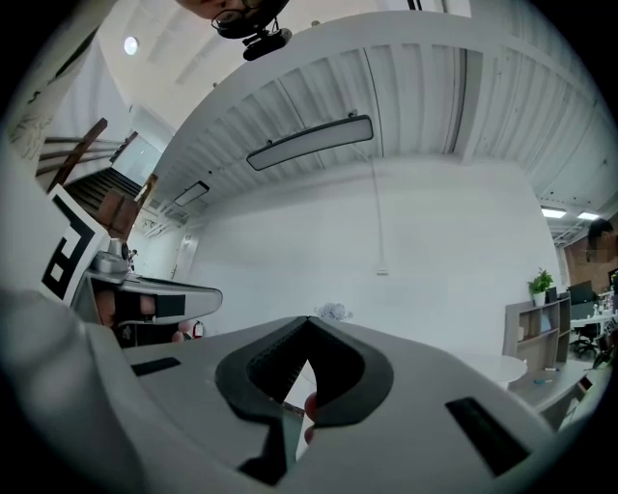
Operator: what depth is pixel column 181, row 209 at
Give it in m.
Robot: The range from the camera to pixel column 181, row 209 is 3.0 m.
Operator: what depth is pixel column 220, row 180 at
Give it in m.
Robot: The range from the camera to pixel column 220, row 180 is 2.1 m.
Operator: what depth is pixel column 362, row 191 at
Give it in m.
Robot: The range from the camera to pixel column 362, row 191 is 1.4 m.
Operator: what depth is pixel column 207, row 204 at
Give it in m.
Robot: The range from the camera to pixel column 207, row 204 is 2.9 m.
